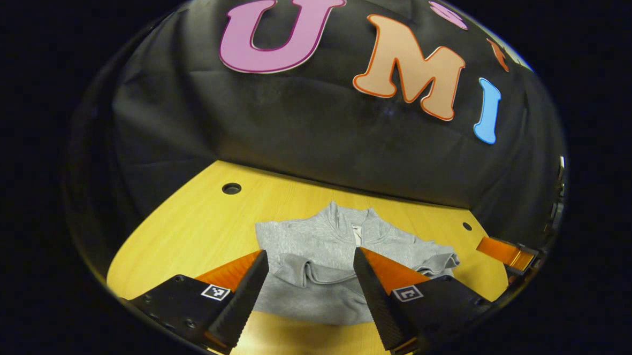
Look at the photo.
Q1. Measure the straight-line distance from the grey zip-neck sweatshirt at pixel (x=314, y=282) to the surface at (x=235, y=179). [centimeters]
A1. 34.8 centimeters

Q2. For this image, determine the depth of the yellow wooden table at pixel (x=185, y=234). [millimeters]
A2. 236 millimeters

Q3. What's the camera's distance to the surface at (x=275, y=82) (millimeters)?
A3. 342 millimeters

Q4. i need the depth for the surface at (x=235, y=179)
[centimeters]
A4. 42.6 centimeters

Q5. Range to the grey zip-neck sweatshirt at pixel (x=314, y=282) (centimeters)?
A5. 21.4 centimeters

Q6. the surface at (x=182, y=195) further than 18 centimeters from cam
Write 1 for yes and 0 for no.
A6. 1

